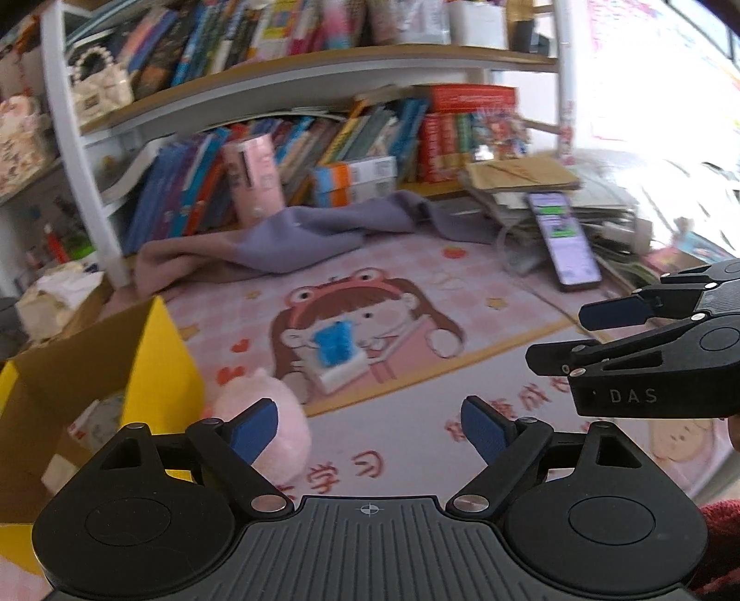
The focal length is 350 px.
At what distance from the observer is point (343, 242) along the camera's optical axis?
0.52m

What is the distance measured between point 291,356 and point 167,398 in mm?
154

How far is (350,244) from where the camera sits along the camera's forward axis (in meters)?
0.53

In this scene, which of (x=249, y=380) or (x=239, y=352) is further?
(x=239, y=352)

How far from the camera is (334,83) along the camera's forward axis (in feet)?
2.02

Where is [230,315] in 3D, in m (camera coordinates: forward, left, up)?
(0.435, 0.188, 0.005)

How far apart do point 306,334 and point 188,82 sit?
450 mm

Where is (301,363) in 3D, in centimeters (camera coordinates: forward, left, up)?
(35.3, 7.3, -4.5)

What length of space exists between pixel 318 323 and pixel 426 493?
0.772 feet

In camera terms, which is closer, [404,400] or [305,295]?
[404,400]

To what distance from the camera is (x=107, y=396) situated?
291mm

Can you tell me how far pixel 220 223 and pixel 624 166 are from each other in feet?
3.86

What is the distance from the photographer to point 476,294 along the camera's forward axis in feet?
1.37

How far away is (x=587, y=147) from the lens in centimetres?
90.3

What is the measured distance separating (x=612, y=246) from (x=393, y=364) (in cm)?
36.9

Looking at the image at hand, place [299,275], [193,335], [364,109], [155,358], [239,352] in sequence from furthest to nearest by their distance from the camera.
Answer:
[364,109], [299,275], [193,335], [239,352], [155,358]

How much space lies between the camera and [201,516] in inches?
2.05

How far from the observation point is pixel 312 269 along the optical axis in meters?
0.51

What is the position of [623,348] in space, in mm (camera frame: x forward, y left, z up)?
(117, -107, -12)

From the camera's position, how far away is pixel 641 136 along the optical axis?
2.837 ft

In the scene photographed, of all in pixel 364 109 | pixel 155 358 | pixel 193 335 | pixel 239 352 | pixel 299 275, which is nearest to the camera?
pixel 155 358

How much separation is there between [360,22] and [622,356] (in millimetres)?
655

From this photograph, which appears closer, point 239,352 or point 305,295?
point 239,352
